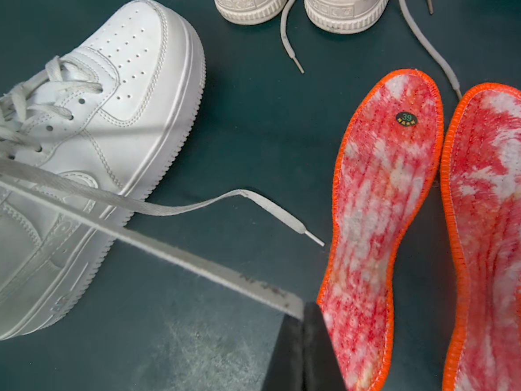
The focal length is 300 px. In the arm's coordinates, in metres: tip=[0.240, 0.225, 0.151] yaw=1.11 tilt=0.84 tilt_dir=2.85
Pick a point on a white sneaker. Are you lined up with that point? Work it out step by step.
White sneaker: at (122, 91)
Where the gripper would land if lowered straight down: (309, 327)
Offset right in the image ≈ -0.149 m
Offset up in the image ≈ 0.134 m
Image right, in the arm's axes = (cos(yaw), sin(yaw)) = (cos(1.11), sin(1.11)) = (0.445, 0.896)
Image up, in the arm's axes = (-sin(yaw), cos(yaw)) = (-0.896, 0.445)
Move = offset right × image right + offset up × image up = -0.149 × (0.445, 0.896) + 0.134 × (-0.896, 0.445) = (-0.186, -0.074) m
Goal = tip + move = (0.240, 0.225) + (-0.186, -0.074) = (0.054, 0.151) m
Length of the move = √((-0.186)² + (-0.074)²) = 0.200 m
Lined up (within 0.02 m)? 0.200 ≥ 0.02, so no
